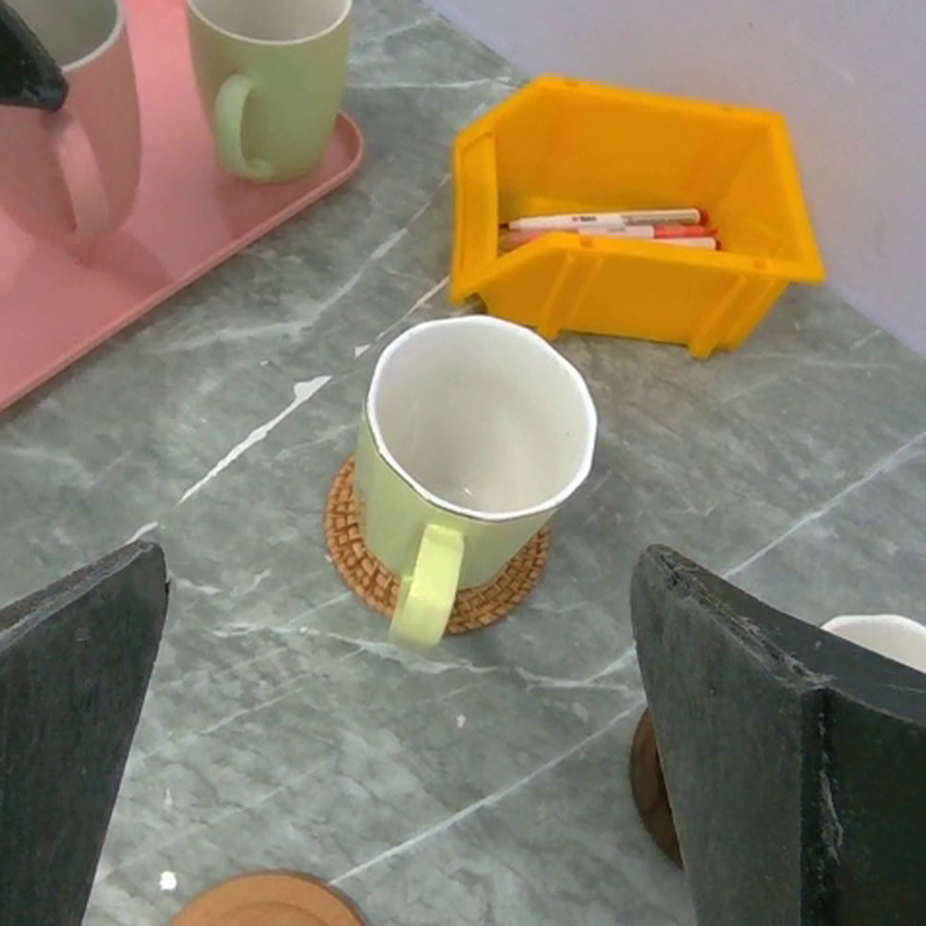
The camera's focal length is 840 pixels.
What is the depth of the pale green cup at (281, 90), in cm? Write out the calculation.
True size: about 7.3 cm
Endpoints: (199, 90), (344, 90)
Size in the image = 344 - 199 = 145 px
Distance from the camera = focal length * true size / size in the image = 840 * 7.3 / 145 = 42.3 cm
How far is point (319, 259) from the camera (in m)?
0.465
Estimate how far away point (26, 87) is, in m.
0.305
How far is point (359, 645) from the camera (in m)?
0.370
